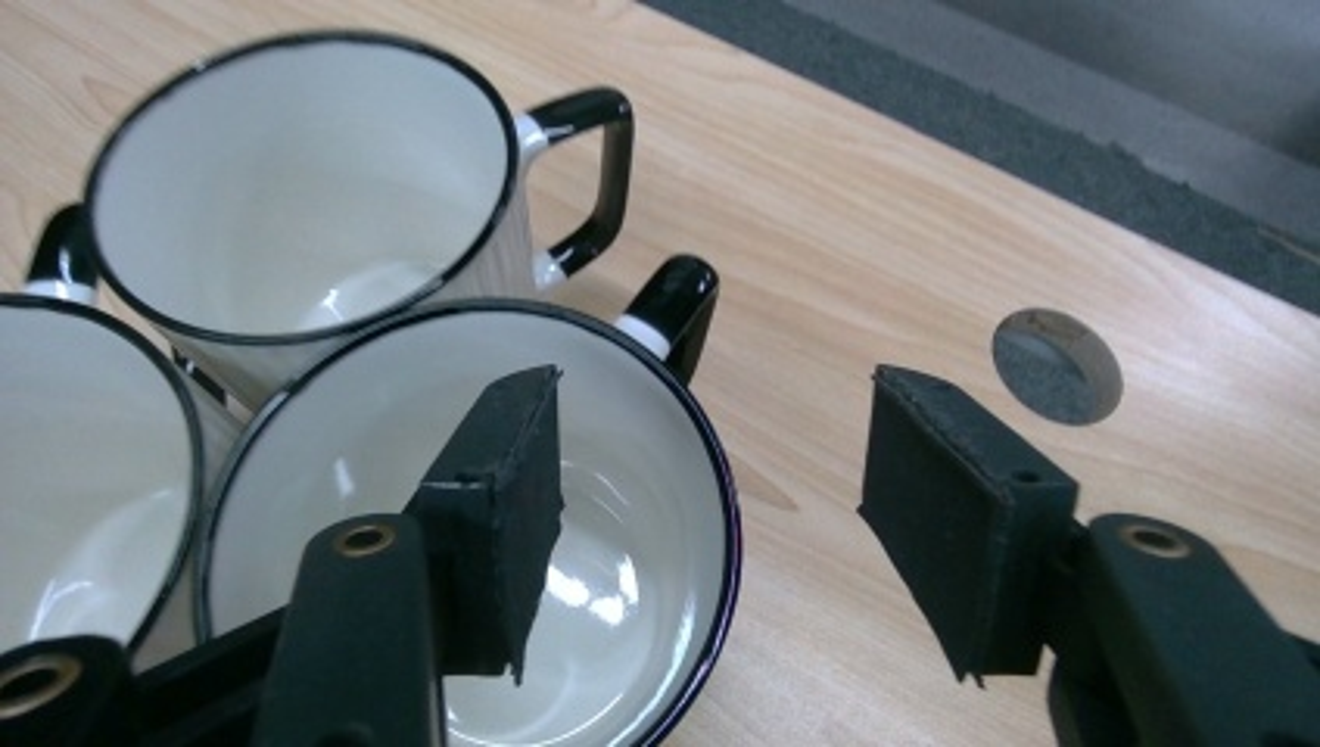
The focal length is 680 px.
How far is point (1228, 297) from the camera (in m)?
0.27
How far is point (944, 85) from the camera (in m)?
1.21
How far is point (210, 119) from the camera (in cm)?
15.4
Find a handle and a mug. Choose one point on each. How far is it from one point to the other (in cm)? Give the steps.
Handle: at (599, 107), depth ~ 17.7 cm
Mug: at (303, 200), depth ~ 17.3 cm
Offset in the image plane ~ 8.0 cm
Depth offset = 17.7 - 17.3 = 0.4 cm
Total distance = sqrt(offset in the image plane**2 + depth offset**2) = sqrt(8.0**2 + 0.4**2) = 8.0 cm
